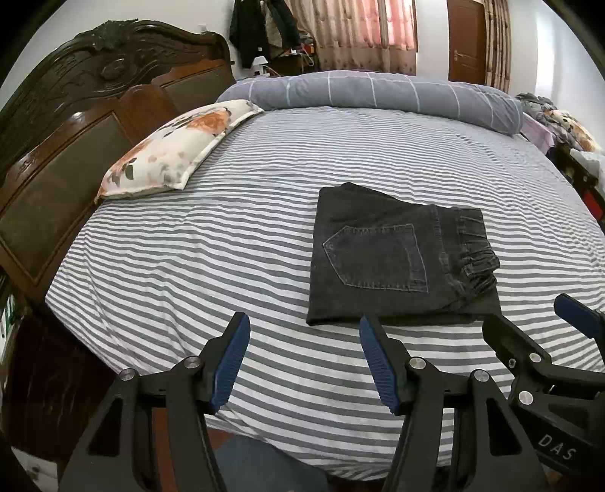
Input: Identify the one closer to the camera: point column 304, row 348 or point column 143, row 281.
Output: point column 304, row 348
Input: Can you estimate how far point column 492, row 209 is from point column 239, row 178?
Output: around 57.4 cm
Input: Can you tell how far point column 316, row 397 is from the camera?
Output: around 22.5 cm
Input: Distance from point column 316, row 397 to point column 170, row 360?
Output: around 19.9 cm
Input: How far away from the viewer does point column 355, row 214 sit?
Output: around 35.2 cm
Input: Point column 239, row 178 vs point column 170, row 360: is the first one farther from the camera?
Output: yes
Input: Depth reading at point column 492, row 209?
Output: around 37.0 cm
